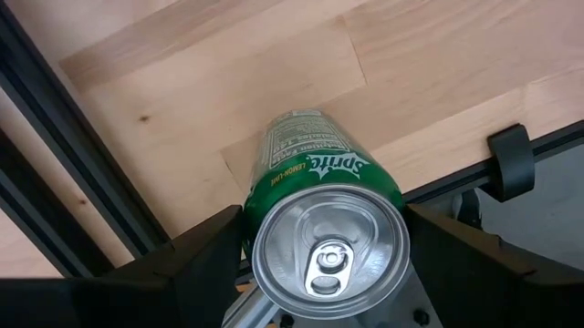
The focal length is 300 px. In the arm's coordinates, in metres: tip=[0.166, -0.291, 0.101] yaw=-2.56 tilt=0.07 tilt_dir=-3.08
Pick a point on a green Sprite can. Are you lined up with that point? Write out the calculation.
Green Sprite can: pixel (315, 168)
Spot straight below the gripper: (321, 218)
Error right in the image ≈ -0.004 m
Error up in the image ≈ 0.023 m
Image right, in the arm's axes = (cos(yaw), sin(yaw)) = (cos(-2.56), sin(-2.56)) = (-0.836, -0.549)
Image up, in the arm's axes = (-sin(yaw), cos(yaw)) = (0.549, -0.836)
Move = error right * image right + error up * image up = -0.004 * (-0.836, -0.549) + 0.023 * (0.549, -0.836) = (0.016, -0.017) m
Goal = tip + move = (0.166, -0.291) + (0.016, -0.017) = (0.182, -0.308) m
Distance to move = sqrt(0.016^2 + (-0.017)^2) = 0.023 m
Lined up (within 0.02 m)? 0.023 >= 0.02, so no
